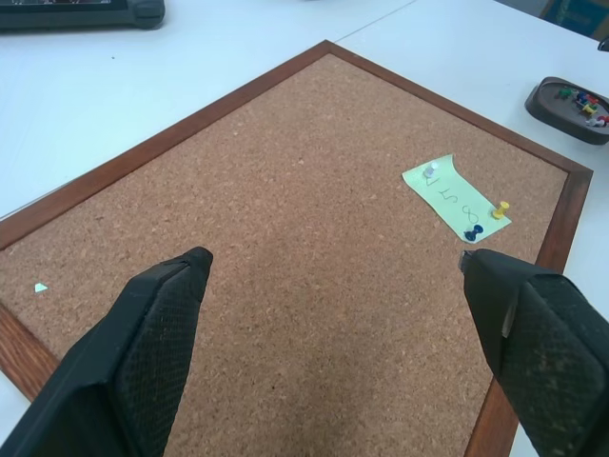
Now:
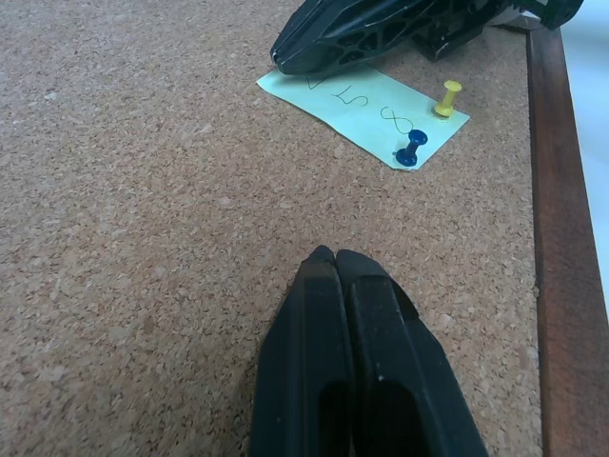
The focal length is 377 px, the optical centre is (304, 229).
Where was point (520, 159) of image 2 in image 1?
[532, 251]
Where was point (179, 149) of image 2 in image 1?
[360, 205]
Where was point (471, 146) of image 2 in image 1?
[507, 238]
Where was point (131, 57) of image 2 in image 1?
[336, 145]
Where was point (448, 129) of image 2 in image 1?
[497, 225]
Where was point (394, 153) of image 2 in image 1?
[464, 232]
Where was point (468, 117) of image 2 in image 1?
[510, 221]
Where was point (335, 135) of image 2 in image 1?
[436, 215]
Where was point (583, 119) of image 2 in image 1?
[581, 238]
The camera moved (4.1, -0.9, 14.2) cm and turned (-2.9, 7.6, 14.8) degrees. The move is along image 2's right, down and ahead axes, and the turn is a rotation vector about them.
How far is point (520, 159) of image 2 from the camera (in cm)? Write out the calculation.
Match in image 1: (532, 251)
Lens distortion: small
Corrected for the turn = (532, 251) rotated by (2.9, -7.6, -14.8) degrees = (465, 182)
Disparity in x = 465 - 520 = -55 px
Pixels from centre = 465 - 304 = 161 px
Depth = (focal length * move right - pixels from centre * move ahead) / disparity = (377 * 4.1 - 161 * 14.2) / (-55) = (1545.7 - 2286.2) / (-55) = -740.5 / (-55) = 13.5 cm
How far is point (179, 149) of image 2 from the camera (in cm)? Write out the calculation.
Match in image 1: (360, 205)
Lens distortion: small
Corrected for the turn = (360, 205) rotated by (2.9, -7.6, -14.8) degrees = (300, 179)
Disparity in x = 300 - 179 = 121 px
Pixels from centre = 300 - 304 = -4 px
Depth = (focal length * move right - pixels from centre * move ahead) / disparity = (377 * 4.1 - (-4) * 14.2) / 121 = (1545.7 - (-56.8)) / 121 = 1602.5 / 121 = 13.2 cm
